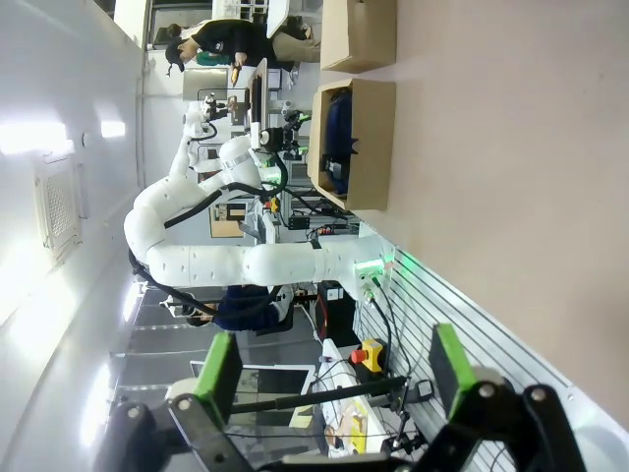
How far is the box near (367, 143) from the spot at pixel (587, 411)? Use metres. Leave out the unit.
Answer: 0.57
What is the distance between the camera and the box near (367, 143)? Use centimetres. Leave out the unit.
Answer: 61
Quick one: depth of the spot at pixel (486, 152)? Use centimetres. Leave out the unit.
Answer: 39
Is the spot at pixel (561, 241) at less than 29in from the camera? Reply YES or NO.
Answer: YES
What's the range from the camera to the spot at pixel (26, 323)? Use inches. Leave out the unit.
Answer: 76
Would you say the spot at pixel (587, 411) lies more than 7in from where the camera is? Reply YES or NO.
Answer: YES
